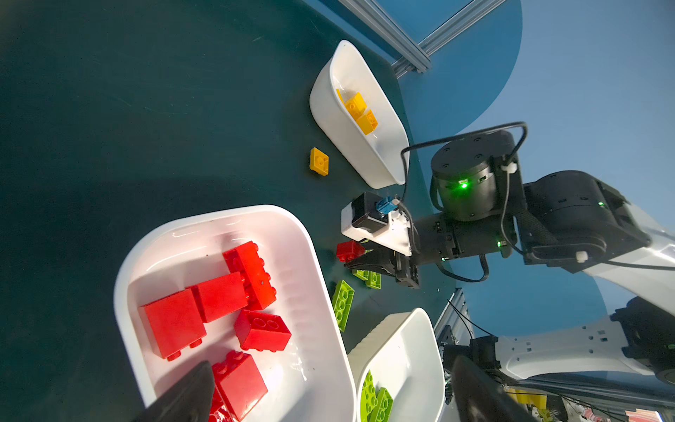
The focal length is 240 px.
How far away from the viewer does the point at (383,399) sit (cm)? Approximately 36.2 cm.
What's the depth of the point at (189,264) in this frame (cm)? Roughly 22.0 cm from the viewpoint.
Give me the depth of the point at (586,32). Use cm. 54.2 cm, roughly.
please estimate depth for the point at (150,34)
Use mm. The depth is 235 mm.
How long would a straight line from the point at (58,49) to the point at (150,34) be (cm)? Approximately 7.8 cm.
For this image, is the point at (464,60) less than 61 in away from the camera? yes
